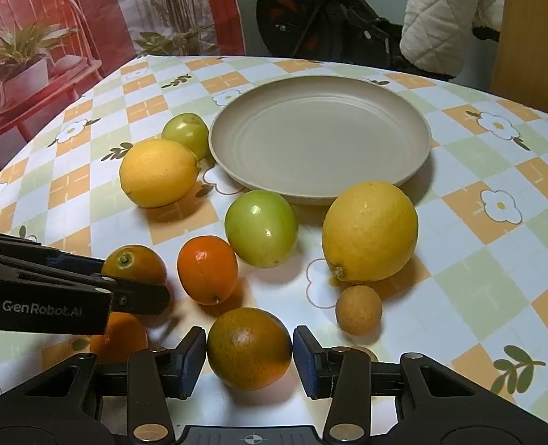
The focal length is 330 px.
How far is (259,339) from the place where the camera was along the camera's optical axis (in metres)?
0.13

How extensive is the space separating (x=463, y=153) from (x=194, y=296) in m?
0.28

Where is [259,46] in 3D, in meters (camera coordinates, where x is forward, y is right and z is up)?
(1.429, -0.053, 0.840)

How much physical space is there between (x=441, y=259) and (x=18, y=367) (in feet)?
1.08

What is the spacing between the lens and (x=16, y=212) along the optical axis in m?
0.31

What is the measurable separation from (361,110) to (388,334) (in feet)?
0.77

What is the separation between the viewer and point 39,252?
170 mm

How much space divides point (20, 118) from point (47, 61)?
7.22 inches

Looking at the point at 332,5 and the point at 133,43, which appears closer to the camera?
the point at 133,43

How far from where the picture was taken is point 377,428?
137mm

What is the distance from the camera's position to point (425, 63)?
67.5 cm

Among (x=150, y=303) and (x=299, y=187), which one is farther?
(x=299, y=187)

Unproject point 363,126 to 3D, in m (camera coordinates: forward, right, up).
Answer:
(0.311, 0.088, 0.095)

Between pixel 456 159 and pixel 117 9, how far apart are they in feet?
3.20

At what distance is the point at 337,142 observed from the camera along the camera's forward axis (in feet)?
0.98

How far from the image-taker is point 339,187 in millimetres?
260

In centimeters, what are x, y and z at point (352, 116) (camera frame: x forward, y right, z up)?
(32.4, 8.1, 10.9)

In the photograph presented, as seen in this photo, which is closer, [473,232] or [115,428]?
[115,428]

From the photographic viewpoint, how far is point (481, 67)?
36.29 inches

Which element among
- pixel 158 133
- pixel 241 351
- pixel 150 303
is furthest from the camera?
pixel 158 133

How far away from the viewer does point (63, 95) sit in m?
0.80

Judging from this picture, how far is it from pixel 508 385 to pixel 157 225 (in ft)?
0.93

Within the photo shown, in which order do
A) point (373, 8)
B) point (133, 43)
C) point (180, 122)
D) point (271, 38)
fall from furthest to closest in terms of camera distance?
point (271, 38) > point (373, 8) > point (133, 43) > point (180, 122)
